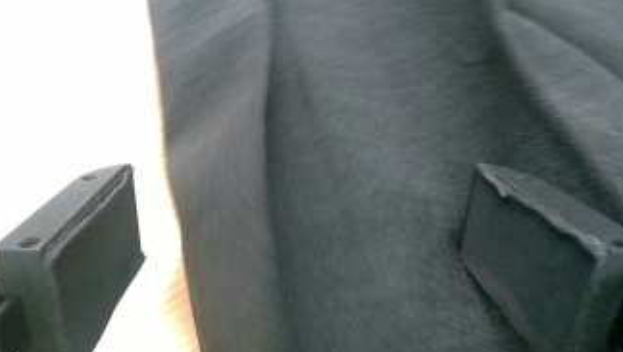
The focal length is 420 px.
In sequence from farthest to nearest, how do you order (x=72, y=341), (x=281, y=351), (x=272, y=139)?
(x=272, y=139) > (x=281, y=351) > (x=72, y=341)

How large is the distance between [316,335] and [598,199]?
0.257 ft

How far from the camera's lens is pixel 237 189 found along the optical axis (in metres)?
0.112

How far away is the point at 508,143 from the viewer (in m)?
0.122

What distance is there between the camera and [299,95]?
13.2 centimetres

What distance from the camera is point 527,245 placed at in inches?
3.22

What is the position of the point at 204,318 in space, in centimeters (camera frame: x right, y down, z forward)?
(-2.6, 3.5, 9.9)

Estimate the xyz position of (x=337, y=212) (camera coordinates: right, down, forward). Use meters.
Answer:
(0.006, 0.010, 0.110)

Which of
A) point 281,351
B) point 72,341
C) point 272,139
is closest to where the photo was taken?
point 72,341

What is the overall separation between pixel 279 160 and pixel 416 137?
0.040 m

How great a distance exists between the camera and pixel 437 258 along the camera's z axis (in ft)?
0.338

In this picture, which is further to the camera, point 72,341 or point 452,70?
point 452,70

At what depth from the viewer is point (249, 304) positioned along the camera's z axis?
98mm

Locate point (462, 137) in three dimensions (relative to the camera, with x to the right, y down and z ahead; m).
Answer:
(0.043, -0.011, 0.124)

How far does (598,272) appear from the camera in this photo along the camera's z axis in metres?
0.067

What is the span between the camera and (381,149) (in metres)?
0.122

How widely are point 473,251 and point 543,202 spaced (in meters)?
0.021

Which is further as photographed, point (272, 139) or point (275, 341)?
point (272, 139)

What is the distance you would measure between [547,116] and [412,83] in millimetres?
39

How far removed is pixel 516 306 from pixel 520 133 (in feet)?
0.183

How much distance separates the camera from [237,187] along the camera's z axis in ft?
0.369
